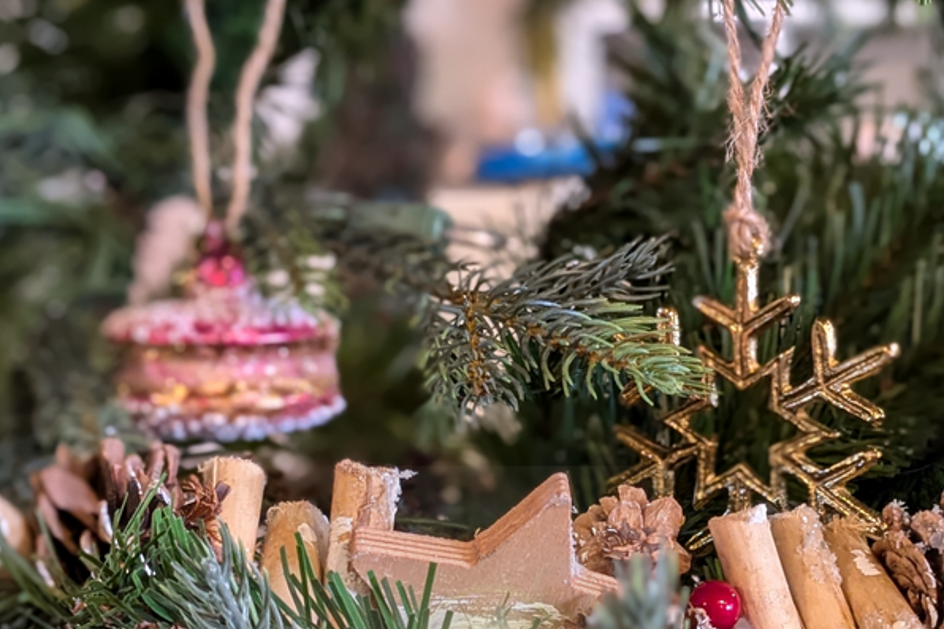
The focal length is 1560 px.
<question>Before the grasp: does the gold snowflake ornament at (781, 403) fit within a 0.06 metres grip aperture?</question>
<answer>no</answer>
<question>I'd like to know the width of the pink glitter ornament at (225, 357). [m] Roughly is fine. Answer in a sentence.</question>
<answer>To fit around the pink glitter ornament at (225, 357), the fingers should spread 0.07 metres.</answer>
